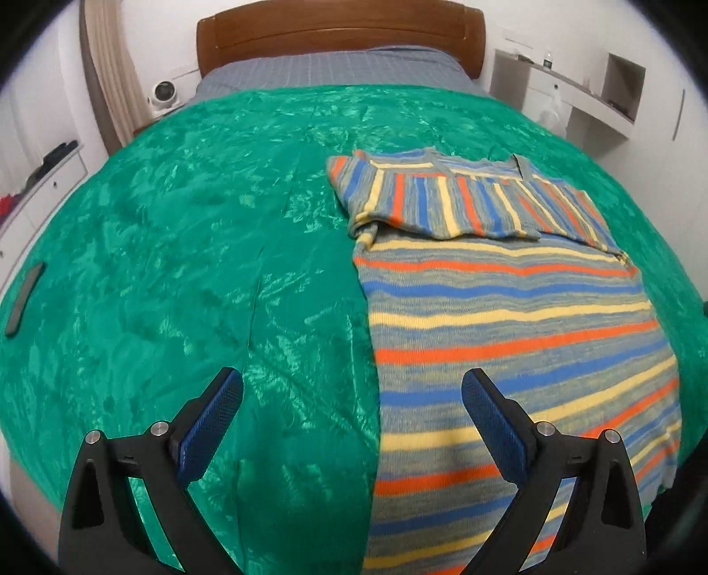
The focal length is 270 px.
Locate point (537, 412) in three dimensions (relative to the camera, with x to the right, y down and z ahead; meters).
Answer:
(0.118, 0.075, 0.131)

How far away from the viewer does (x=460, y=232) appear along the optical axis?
0.749ft

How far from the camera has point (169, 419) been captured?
0.13 m

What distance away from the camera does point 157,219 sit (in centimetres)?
26.1

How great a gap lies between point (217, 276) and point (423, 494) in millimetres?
212

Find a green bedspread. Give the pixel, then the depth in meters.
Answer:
[199, 265], 0.213 meters

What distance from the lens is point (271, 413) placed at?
141 millimetres

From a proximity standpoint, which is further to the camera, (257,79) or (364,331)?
(257,79)

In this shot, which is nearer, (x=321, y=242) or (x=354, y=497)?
(x=354, y=497)

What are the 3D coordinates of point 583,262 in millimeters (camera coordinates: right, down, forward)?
(252, -34, 213)

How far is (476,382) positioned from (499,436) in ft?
0.09

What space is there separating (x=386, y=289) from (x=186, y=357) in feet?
0.49

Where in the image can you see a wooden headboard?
(340, 35)

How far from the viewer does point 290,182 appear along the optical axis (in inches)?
11.42

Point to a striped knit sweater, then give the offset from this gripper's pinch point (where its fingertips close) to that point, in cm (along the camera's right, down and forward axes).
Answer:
(508, 319), offset (11.4, -1.7, 4.2)

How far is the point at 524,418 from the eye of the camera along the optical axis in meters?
0.07

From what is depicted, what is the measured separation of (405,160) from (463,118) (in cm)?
34.3

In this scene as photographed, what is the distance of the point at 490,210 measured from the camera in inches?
10.11

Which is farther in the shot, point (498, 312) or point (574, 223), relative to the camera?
point (574, 223)

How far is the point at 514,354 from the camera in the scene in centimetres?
15.6
